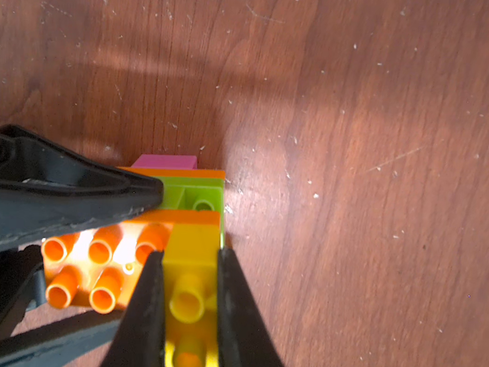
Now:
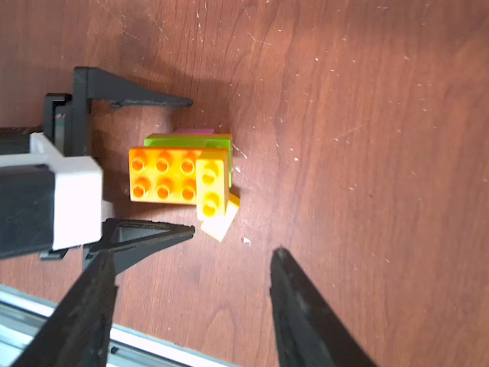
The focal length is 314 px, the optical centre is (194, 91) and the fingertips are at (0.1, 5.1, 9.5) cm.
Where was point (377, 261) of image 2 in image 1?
[425, 331]
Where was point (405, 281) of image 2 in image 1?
[463, 355]
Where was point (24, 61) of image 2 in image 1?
out of view
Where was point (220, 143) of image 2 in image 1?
[205, 194]
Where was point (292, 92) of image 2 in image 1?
[314, 98]
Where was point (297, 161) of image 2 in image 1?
[318, 199]
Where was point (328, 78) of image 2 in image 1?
[372, 77]
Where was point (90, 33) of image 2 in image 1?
out of view
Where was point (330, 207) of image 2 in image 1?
[362, 261]
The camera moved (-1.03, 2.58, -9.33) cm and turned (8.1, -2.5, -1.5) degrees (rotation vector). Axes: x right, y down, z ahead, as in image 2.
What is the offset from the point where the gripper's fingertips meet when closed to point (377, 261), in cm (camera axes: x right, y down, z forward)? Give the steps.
Same point in image 1: (425, 331)
Lens distortion: small
Corrected for the turn = (425, 331) rotated by (-8.1, 2.5, 1.5) degrees = (473, 430)
Disparity in y = 430 - 261 = 169 px
Pixels from centre = 430 - 91 = 339 px
Depth = (focal length × move down - pixels from centre × move ahead) / disparity = (314 × 2.58 - 339 × (-9.33)) / 169 = (810.12 - (-3162.87)) / 169 = 3972.99 / 169 = 23.5 cm
Right of the camera ≈ 13.7 cm
Down from the camera ≈ 11.9 cm
From the fingertips = (right, down, depth) - fingertips = (13.7, 11.9, 23.5) - (0.1, 5.1, 9.5) = (13.6, 6.8, 14.0) cm
Between the fingers? no
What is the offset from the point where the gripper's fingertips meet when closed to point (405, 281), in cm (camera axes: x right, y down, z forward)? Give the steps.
Same point in image 1: (463, 355)
Lens distortion: small
Corrected for the turn = (463, 355) rotated by (-8.1, 2.5, 1.5) degrees = (523, 466)
Disparity in y = 466 - 281 = 185 px
Pixels from centre = 466 - 91 = 375 px
Depth = (focal length × move down - pixels from centre × move ahead) / disparity = (314 × 2.58 - 375 × (-9.33)) / 185 = (810.12 - (-3498.75)) / 185 = 4308.87 / 185 = 23.3 cm
Right of the camera ≈ 15.8 cm
Down from the camera ≈ 13.2 cm
From the fingertips = (right, down, depth) - fingertips = (15.8, 13.2, 23.3) - (0.1, 5.1, 9.5) = (15.7, 8.1, 13.8) cm
Between the fingers? no
